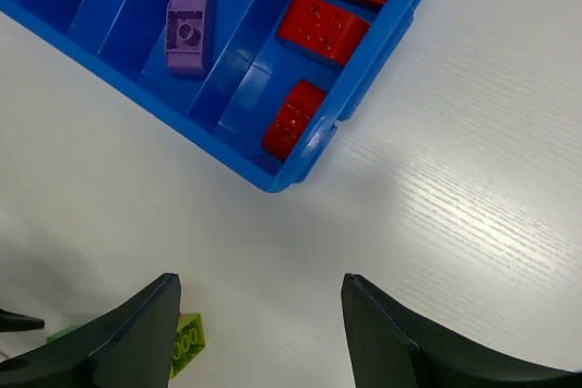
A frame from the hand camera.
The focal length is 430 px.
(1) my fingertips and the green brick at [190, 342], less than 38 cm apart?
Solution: Yes.
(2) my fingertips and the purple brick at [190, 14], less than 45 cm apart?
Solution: Yes.
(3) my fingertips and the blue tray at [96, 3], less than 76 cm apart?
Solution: Yes.
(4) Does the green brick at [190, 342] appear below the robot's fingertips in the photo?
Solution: Yes.
